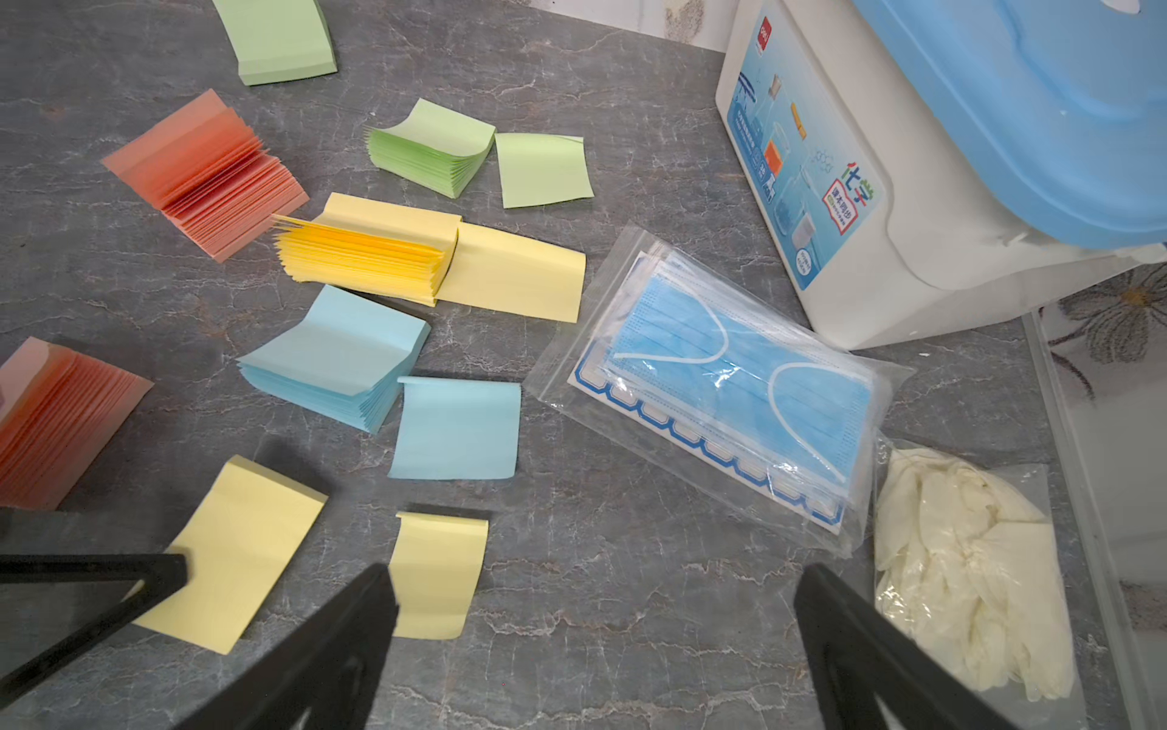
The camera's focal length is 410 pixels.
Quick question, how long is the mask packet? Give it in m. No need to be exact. 0.23
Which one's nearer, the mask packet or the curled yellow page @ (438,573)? curled yellow page
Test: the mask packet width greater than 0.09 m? Yes
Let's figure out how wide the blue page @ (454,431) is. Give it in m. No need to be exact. 0.08
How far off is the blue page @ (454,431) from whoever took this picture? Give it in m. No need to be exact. 0.28
